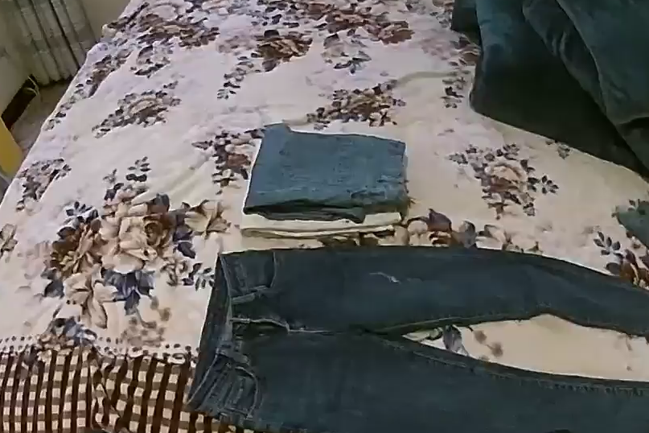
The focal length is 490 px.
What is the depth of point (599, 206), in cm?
100.5
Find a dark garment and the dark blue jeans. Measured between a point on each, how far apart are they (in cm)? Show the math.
Dark garment: at (303, 175), depth ~ 100.8 cm
Dark blue jeans: at (303, 350), depth ~ 82.4 cm
Difference in the image plane ~ 33.7 cm
Depth difference = 100.8 - 82.4 = 18.4 cm
Straight-line distance = sqrt(difference in the image plane**2 + depth difference**2) = sqrt(33.7**2 + 18.4**2) = 38.4 cm
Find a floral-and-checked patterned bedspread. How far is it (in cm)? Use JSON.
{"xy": [75, 327], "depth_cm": 85.6}
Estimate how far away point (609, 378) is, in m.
0.773
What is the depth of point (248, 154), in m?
1.104
